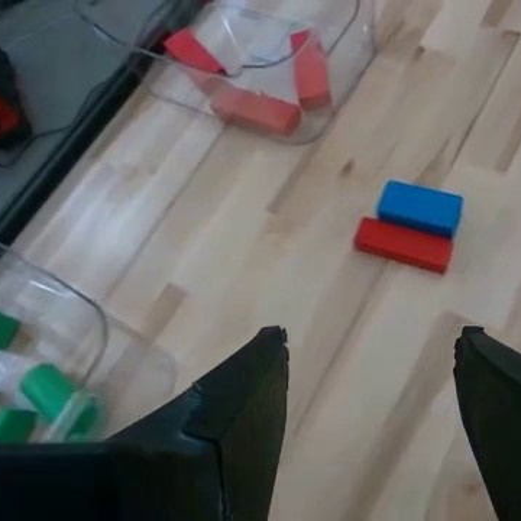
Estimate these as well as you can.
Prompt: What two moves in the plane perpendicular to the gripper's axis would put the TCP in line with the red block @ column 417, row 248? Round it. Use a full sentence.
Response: The gripper should go 6 cm to the right and 5 cm down.

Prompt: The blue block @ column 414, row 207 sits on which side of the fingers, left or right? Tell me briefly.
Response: Pretty sure it's right.

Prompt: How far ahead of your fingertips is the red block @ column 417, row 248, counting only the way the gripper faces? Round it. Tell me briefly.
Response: Approximately 24 cm.

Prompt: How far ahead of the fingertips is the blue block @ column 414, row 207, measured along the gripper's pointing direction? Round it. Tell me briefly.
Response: About 25 cm along the axis.

